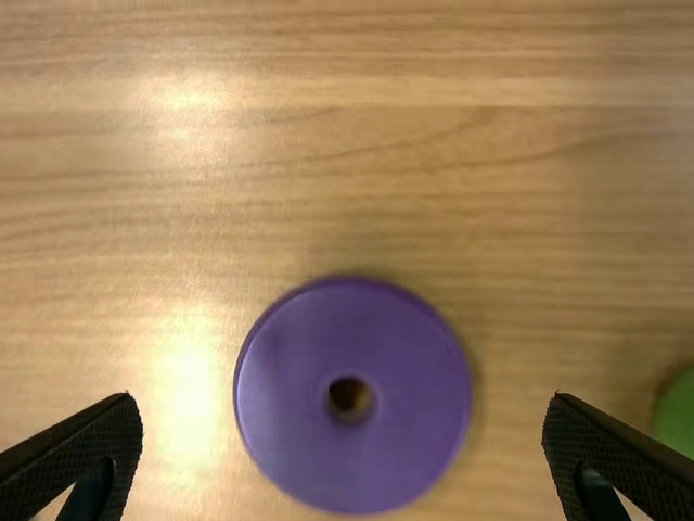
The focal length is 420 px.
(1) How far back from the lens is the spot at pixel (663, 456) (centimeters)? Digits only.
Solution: 6
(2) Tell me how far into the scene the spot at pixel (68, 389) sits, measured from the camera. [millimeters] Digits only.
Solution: 160
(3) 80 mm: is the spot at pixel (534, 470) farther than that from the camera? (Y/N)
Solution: Y
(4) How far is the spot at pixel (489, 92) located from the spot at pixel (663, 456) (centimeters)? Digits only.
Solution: 12
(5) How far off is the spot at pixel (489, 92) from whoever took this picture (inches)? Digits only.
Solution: 6
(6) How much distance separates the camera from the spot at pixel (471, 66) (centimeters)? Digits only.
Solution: 15
